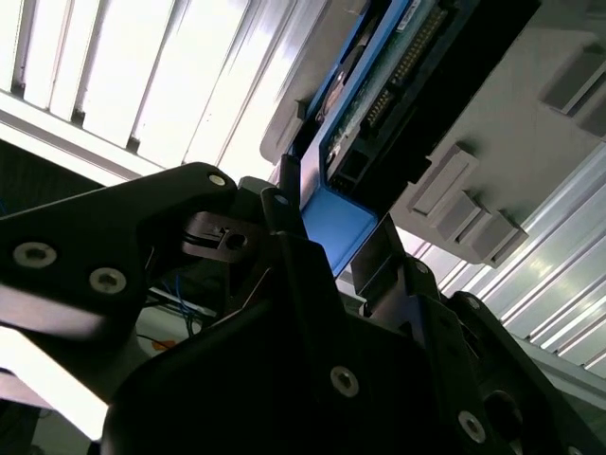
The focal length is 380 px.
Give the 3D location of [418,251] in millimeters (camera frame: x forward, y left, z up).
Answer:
(313, -97, -22)

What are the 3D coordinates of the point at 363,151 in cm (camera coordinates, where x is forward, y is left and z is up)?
(10.9, -1.8, 2.2)

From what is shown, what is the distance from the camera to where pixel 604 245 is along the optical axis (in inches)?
12.16

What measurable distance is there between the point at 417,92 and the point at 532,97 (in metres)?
0.190

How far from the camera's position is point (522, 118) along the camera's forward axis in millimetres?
248

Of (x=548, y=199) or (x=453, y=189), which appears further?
(x=548, y=199)

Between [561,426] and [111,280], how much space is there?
0.330 feet

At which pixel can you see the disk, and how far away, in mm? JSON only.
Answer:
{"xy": [380, 84], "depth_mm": 108}

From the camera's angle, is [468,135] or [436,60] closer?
[436,60]

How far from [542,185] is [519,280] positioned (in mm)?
96

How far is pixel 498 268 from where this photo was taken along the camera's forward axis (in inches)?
12.70

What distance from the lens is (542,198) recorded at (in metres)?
0.281

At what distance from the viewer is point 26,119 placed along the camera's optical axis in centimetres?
25.9

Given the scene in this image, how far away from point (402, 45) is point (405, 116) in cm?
2.0

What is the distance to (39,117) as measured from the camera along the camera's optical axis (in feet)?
0.844

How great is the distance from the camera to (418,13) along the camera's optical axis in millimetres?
103

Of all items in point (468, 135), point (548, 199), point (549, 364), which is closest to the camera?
point (468, 135)

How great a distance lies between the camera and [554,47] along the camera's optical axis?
0.226 meters
